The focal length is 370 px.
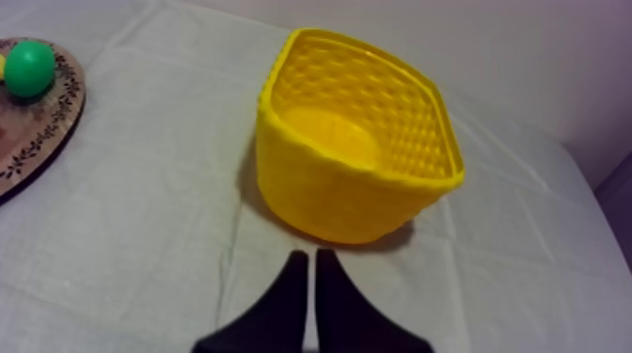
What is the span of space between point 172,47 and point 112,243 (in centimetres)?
31.6

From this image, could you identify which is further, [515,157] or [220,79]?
[515,157]

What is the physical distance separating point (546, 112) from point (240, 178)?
70.8 centimetres

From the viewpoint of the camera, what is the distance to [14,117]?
0.910 feet

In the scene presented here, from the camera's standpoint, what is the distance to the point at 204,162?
13.43 inches

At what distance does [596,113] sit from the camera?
2.345ft

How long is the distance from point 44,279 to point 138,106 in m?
0.218

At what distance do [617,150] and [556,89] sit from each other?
357 mm

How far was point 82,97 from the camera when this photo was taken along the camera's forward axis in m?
0.320

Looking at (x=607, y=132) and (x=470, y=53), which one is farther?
(x=607, y=132)

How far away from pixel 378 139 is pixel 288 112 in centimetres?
11.6

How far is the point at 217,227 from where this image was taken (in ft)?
0.981

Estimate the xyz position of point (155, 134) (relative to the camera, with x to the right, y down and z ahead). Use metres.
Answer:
(-0.174, -0.044, 0.343)

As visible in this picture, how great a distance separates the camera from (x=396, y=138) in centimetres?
42.9

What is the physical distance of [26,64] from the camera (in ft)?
0.882

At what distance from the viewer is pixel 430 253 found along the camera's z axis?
0.364 m

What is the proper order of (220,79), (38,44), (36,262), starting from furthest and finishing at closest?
(220,79), (38,44), (36,262)

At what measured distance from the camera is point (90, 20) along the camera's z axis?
1.441 ft

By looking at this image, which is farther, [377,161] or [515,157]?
[515,157]

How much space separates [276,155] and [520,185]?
0.439 meters

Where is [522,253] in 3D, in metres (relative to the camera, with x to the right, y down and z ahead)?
(0.254, 0.099, 0.418)

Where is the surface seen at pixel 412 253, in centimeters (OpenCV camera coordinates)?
(8.6, 7.7, 35.6)

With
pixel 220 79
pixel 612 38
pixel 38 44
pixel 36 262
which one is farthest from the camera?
pixel 612 38
